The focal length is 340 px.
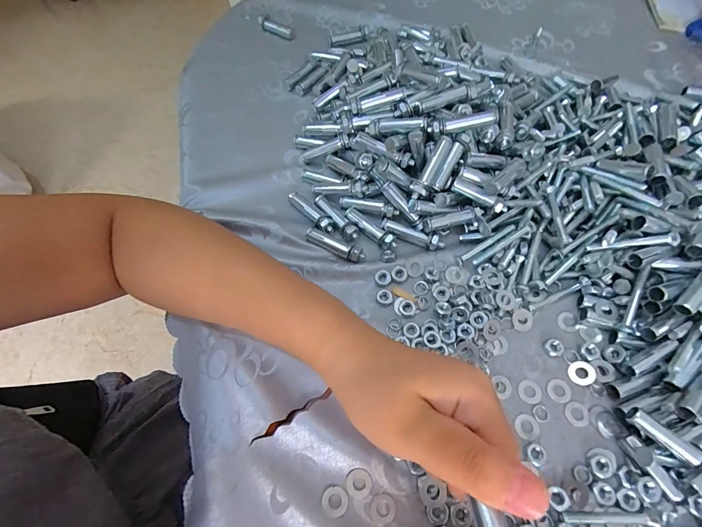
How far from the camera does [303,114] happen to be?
383mm

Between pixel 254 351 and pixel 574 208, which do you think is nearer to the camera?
pixel 254 351

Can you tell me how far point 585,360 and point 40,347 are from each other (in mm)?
1314

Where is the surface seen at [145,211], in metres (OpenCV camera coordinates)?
(-0.155, -0.038, 0.258)

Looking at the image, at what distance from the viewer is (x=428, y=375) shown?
0.158m

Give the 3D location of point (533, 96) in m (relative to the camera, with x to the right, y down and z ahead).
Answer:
(0.194, -0.177, 0.373)

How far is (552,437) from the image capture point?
0.231 meters

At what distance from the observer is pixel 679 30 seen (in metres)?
0.450

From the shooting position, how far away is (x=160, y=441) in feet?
1.175

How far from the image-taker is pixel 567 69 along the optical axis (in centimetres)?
40.6

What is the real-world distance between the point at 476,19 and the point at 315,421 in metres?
0.538

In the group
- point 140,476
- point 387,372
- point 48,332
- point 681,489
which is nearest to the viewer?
point 387,372

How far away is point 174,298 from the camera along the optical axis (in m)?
0.243

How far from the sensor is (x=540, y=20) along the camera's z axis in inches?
18.23

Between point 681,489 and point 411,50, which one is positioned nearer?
point 681,489

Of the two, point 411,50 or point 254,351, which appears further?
point 411,50

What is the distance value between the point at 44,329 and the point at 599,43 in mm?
1430

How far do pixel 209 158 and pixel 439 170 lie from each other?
22.9 cm

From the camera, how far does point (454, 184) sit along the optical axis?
29.1 cm

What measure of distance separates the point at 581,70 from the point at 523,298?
0.316m

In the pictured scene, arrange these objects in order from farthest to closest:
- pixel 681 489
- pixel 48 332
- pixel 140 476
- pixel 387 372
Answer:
pixel 48 332 > pixel 140 476 > pixel 681 489 > pixel 387 372

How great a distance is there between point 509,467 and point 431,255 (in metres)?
0.187

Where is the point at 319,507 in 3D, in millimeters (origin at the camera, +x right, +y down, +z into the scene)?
(-20, 156, 212)
